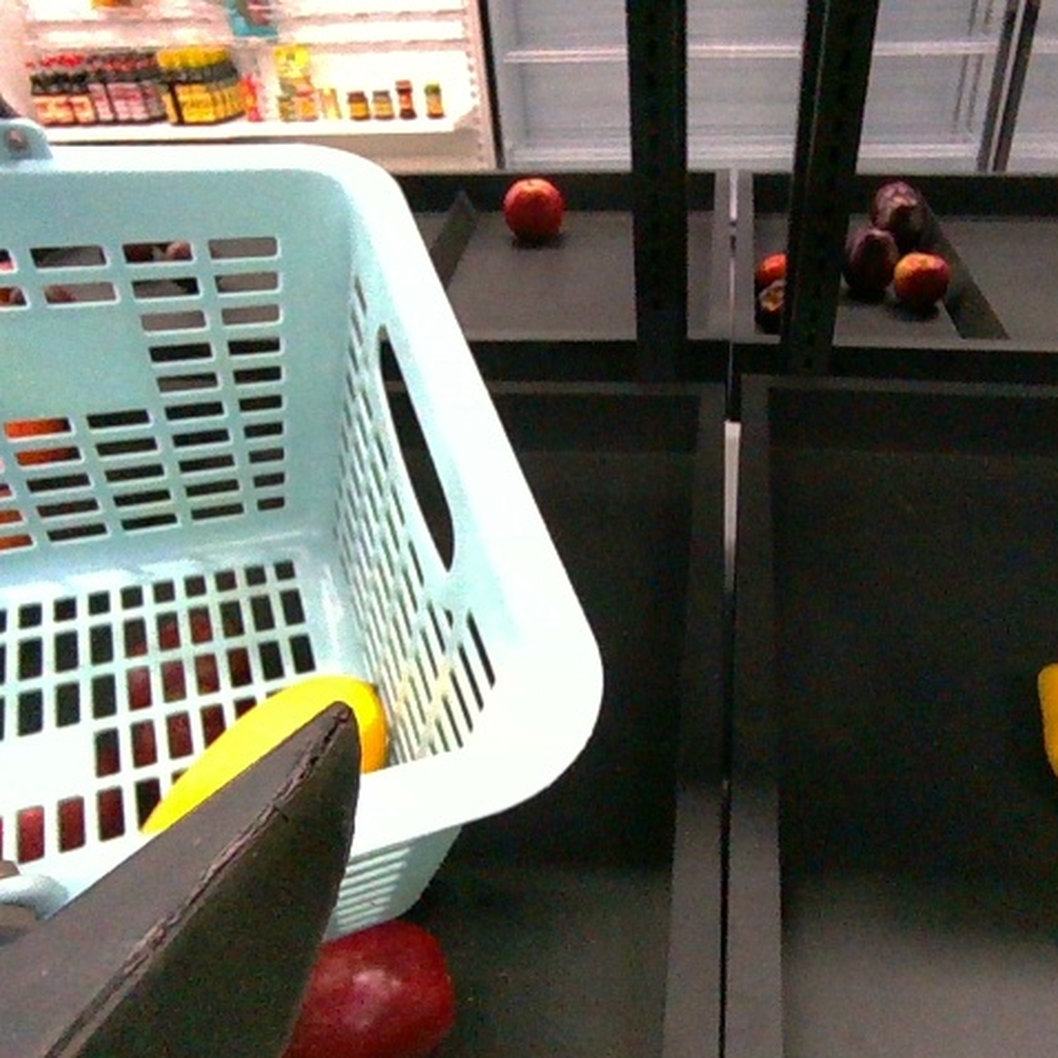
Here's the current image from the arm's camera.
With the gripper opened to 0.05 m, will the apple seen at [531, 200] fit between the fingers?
no
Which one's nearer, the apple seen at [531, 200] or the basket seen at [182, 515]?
the basket
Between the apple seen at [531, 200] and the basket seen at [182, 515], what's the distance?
111.3 cm
